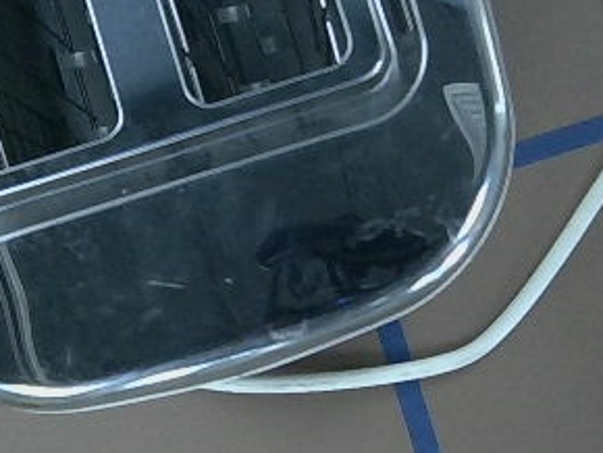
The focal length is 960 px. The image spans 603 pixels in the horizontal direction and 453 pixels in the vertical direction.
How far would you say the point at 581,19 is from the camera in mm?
393

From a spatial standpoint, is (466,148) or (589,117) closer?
(466,148)

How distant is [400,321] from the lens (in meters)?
0.39

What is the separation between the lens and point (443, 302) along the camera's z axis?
0.39 m

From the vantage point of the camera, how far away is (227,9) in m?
0.31

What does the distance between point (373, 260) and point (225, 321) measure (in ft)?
0.11

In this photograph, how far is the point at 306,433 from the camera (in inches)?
15.18

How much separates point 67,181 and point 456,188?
0.279 feet

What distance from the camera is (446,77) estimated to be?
0.21 m

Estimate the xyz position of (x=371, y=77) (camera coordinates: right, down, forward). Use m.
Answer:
(0.015, -0.032, 0.212)

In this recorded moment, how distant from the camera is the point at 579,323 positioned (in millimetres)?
382

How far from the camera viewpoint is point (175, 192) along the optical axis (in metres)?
0.21

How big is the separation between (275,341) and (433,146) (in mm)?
54

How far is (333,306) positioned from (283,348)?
0.048ft

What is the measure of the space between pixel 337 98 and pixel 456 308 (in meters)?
0.19

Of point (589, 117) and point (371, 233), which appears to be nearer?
point (371, 233)

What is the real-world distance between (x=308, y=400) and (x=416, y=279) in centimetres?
18.9

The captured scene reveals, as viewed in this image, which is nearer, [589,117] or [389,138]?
[389,138]

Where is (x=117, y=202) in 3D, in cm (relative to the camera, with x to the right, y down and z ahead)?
(-4.0, -0.5, 21.2)

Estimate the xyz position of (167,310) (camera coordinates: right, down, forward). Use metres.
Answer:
(-0.029, 0.018, 0.210)

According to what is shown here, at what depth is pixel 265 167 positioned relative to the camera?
210mm
